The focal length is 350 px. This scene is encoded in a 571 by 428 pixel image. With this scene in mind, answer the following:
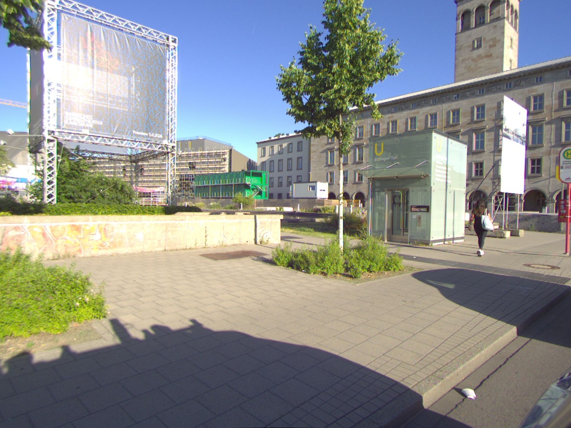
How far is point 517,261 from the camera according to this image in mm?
9591

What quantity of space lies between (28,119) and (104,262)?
13.7 metres

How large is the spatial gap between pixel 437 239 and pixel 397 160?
338cm

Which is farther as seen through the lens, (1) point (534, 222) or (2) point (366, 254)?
(1) point (534, 222)

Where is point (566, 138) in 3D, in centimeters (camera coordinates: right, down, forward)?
(3596, -937, 4614)

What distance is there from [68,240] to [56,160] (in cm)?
898

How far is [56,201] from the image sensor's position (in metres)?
14.7

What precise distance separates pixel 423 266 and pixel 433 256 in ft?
5.08

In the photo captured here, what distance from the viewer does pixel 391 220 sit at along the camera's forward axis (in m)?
15.0

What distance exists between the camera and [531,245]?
14454 mm

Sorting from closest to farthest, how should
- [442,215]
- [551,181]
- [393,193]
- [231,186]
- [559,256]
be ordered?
[559,256] → [442,215] → [393,193] → [551,181] → [231,186]

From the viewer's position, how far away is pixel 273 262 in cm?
820

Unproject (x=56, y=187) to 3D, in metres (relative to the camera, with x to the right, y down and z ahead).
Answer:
(-8.72, -0.98, 13.27)

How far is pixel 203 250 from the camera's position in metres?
9.36

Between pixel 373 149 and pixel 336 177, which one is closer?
pixel 373 149

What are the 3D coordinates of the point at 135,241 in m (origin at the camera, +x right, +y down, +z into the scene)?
(-3.79, 0.68, 8.84)

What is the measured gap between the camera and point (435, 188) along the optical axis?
44.0 feet

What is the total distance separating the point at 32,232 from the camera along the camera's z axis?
290 inches

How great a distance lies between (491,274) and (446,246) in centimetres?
523

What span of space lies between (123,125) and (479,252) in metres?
14.2

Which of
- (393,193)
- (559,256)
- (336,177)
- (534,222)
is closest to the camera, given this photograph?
(559,256)

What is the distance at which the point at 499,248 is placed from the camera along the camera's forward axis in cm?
1267

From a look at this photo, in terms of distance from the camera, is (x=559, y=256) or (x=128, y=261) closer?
(x=128, y=261)
